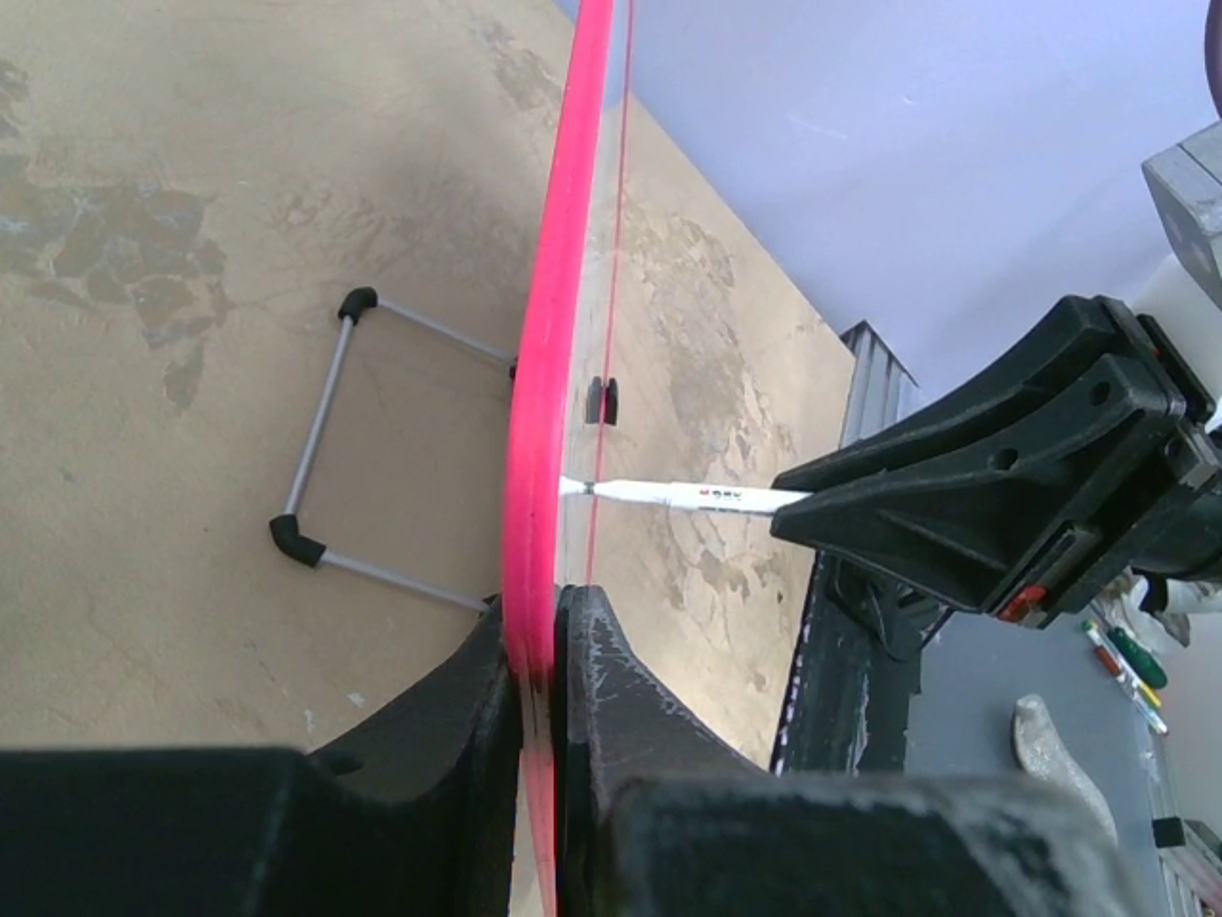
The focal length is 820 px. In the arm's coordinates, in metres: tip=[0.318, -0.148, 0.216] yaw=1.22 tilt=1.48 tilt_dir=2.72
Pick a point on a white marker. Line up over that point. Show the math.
White marker: at (747, 505)
Spot straight below the gripper: (203, 812)
Gap right in the image ≈ 0.118 m
Gap up in the image ≈ 0.096 m
Image right, in the arm's axes = (cos(yaw), sin(yaw)) = (cos(1.22), sin(1.22)) = (0.344, 0.939)
Image up, in the arm's axes = (-sin(yaw), cos(yaw)) = (-0.939, 0.344)
Move = gap right × image right + gap up × image up = 0.118 × (0.344, 0.939) + 0.096 × (-0.939, 0.344) = (-0.050, 0.144) m
Target = tip + move = (0.318, -0.148) + (-0.050, 0.144) = (0.268, -0.004) m
Distance to move = √((-0.050)² + 0.144²) = 0.152 m
Lined up already (within 0.02 m)? 0.152 ≥ 0.02, so no
